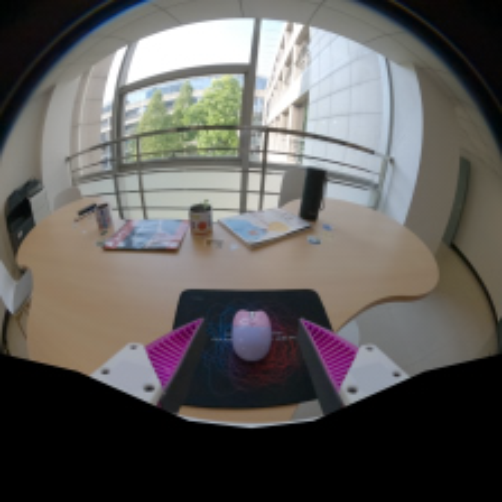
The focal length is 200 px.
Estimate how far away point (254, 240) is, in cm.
57.9
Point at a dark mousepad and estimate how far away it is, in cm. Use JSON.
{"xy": [220, 379], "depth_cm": 24.9}
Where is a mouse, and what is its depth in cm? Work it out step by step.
Pixel: (252, 330)
Edges: (231, 335), (270, 335)
Apparent size = 270 − 231 = 39 px
Physical size ≈ 5.9 cm
Distance from the camera = focal length × physical size / apparent size = 200 × 5.9 / 39 = 30.3 cm
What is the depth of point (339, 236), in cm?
67.4
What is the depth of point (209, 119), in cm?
155.7
